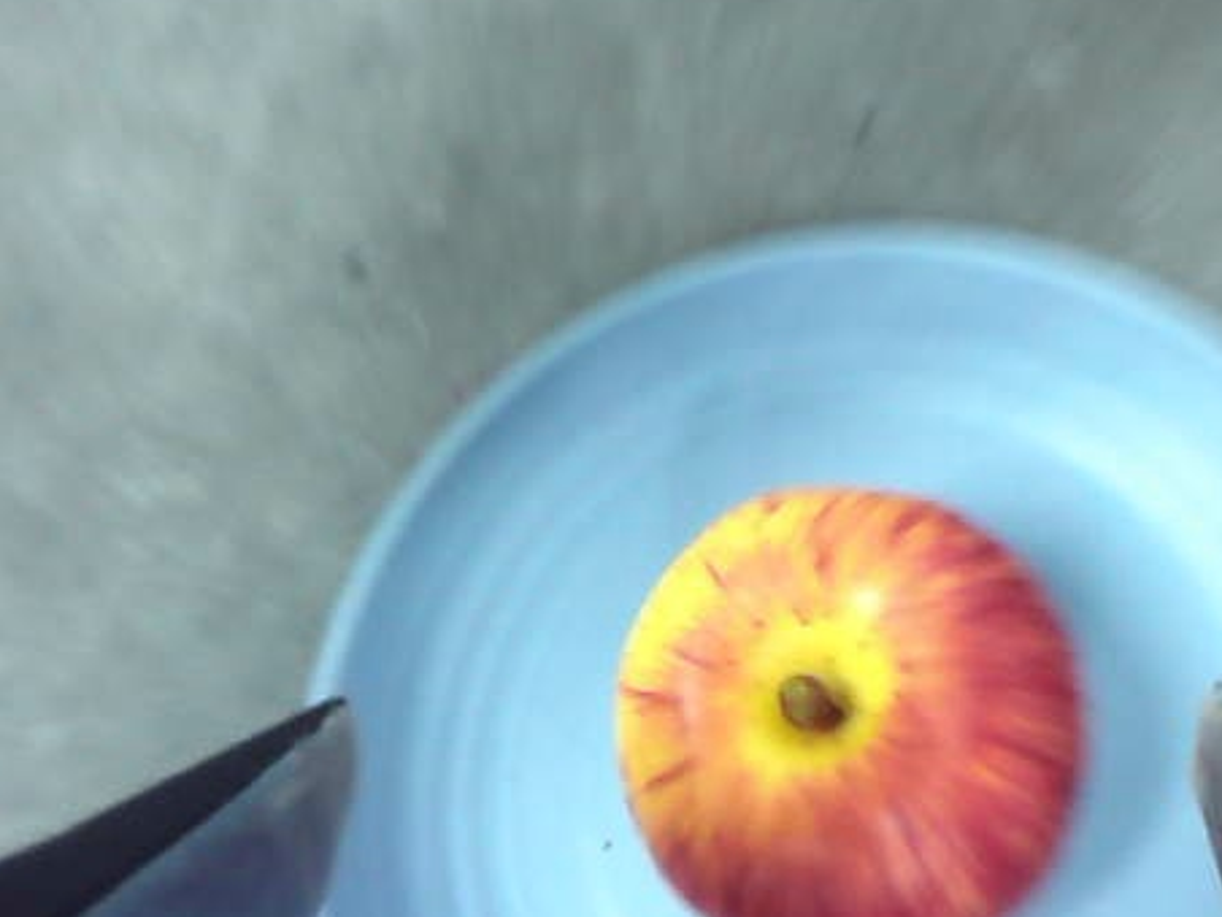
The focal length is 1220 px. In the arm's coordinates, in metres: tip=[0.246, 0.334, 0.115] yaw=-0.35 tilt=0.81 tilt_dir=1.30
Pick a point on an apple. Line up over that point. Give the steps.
Apple: at (852, 729)
Where the gripper would land: (811, 800)
Error right in the picture ≈ 0.006 m
Error up in the picture ≈ 0.010 m
Picture right, in the arm's axes = (cos(yaw), sin(yaw)) = (cos(-0.35), sin(-0.35)) = (0.939, -0.343)
Picture up, in the arm's axes = (-sin(yaw), cos(yaw)) = (0.343, 0.939)
Move = error right × picture right + error up × picture up = 0.006 × (0.939, -0.343) + 0.010 × (0.343, 0.939) = (0.009, 0.007) m
Target = tip + move = (0.246, 0.334) + (0.009, 0.007) = (0.255, 0.341) m
Length of the move = √(0.009² + 0.007²) = 0.011 m
Already lined up (within 0.02 m)? 0.011 < 0.02, so yes
